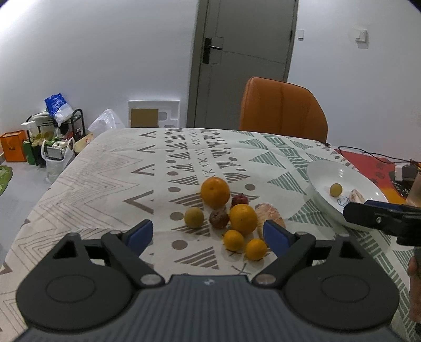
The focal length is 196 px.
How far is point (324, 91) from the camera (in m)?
1.15
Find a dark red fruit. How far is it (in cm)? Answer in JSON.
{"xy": [218, 218], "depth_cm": 24.3}
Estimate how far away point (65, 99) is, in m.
1.39
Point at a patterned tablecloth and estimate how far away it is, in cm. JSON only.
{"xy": [110, 179], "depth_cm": 30.5}
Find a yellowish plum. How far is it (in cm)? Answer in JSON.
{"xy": [194, 217], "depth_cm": 23.9}
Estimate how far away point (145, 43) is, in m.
1.30
